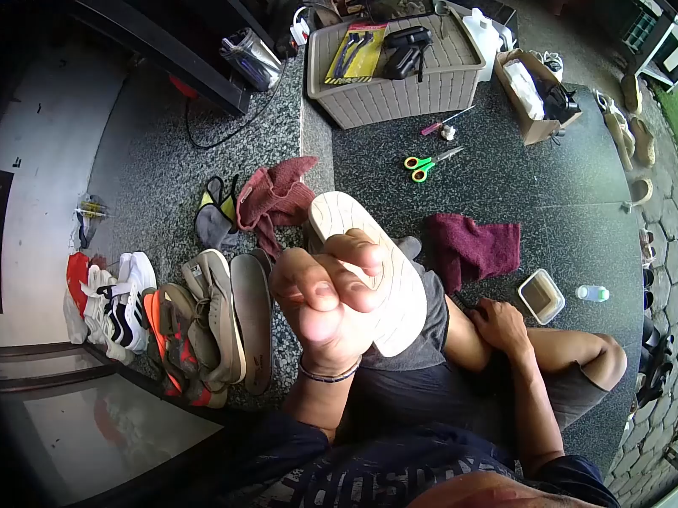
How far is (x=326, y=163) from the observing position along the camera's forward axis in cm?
60.6

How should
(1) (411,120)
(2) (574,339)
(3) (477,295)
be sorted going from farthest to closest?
(1) (411,120), (3) (477,295), (2) (574,339)

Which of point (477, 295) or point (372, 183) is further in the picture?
point (372, 183)

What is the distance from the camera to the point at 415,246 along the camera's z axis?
0.452 meters

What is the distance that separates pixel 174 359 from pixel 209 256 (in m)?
0.235

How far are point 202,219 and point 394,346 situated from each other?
45.9cm

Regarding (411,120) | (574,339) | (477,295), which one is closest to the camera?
(574,339)

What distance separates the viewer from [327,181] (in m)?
0.598

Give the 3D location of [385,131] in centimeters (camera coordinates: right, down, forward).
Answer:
(11.0, -31.5, 61.2)

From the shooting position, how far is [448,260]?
49.5 centimetres

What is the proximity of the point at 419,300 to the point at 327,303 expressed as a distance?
11.66 inches

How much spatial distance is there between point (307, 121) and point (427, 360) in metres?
0.535

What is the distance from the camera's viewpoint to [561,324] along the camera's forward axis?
536 mm

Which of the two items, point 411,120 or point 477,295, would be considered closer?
point 477,295

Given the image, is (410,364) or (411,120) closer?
(410,364)

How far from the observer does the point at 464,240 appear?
0.491 m

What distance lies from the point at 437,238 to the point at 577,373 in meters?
0.410

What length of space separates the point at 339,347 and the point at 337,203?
27.8 cm

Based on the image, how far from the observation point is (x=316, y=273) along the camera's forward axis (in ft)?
0.417

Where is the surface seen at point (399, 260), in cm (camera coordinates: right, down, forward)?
(9.0, 0.9, 38.5)

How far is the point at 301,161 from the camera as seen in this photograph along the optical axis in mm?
472

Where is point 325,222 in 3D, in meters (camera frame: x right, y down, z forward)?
(-0.020, -0.048, 0.396)

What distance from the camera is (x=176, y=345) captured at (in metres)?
0.462
